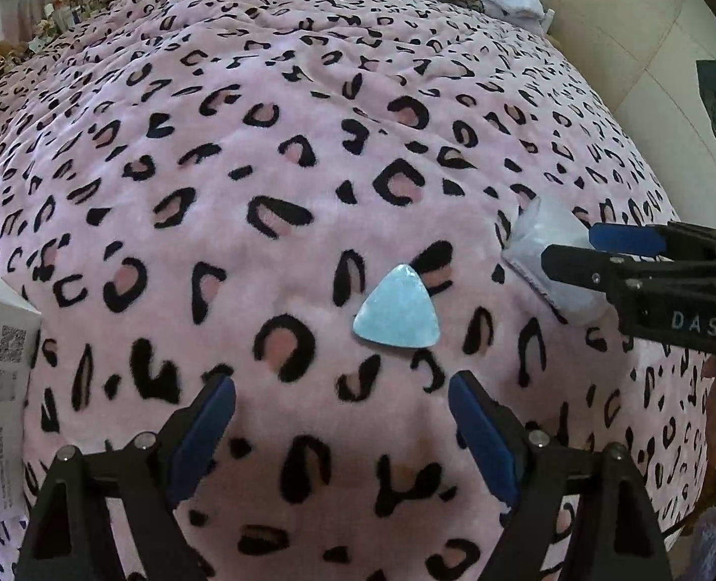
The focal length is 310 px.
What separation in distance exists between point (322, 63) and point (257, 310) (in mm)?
261

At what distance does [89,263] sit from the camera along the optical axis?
0.15 metres

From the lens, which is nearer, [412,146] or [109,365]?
[109,365]

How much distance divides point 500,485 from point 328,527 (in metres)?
0.11

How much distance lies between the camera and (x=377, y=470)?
0.14 meters

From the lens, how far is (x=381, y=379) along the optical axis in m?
0.16

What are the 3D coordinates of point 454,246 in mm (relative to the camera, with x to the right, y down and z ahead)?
(59, -27, 182)

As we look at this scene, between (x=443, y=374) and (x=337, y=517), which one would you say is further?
(x=443, y=374)

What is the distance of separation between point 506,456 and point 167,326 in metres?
0.16

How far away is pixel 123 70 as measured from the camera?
21.9cm

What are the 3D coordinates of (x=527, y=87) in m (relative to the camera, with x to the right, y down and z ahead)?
(0.234, -0.274, 0.308)

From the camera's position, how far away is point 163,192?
17.6cm

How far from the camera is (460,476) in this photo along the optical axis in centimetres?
14.8

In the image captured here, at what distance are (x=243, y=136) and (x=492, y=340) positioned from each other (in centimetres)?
22.2

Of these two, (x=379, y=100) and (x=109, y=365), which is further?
(x=379, y=100)

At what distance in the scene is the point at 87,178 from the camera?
17.2cm

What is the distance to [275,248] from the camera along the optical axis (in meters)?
0.17
